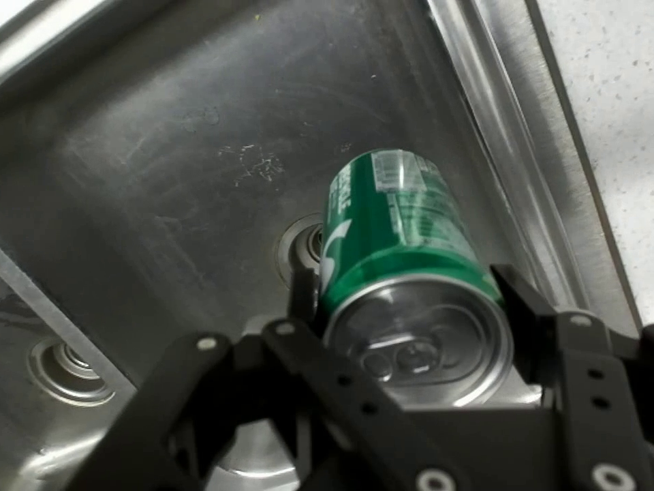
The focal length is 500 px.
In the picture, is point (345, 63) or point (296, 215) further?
point (296, 215)

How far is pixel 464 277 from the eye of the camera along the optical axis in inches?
5.30

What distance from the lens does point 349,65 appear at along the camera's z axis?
0.42 metres

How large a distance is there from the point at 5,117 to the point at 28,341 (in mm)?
334

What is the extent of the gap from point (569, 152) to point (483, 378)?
0.711 ft

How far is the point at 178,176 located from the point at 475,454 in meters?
0.44

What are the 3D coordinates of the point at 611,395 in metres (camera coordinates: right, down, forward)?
(0.050, 0.026, 0.089)

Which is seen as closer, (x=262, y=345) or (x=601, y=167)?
(x=262, y=345)

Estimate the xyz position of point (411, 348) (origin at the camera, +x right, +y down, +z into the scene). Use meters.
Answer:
(0.024, 0.029, 0.142)

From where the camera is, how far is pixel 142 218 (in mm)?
503

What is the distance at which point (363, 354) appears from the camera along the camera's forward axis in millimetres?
143

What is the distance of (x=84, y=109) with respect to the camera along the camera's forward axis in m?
0.44

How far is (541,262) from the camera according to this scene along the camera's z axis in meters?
0.36

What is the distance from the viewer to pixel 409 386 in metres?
0.15

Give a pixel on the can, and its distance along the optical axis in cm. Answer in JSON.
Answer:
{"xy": [398, 219], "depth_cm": 15.3}

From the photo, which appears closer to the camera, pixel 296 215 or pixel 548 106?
pixel 548 106

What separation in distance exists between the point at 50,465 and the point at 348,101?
27.09 inches

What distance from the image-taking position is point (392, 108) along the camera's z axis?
43.4cm
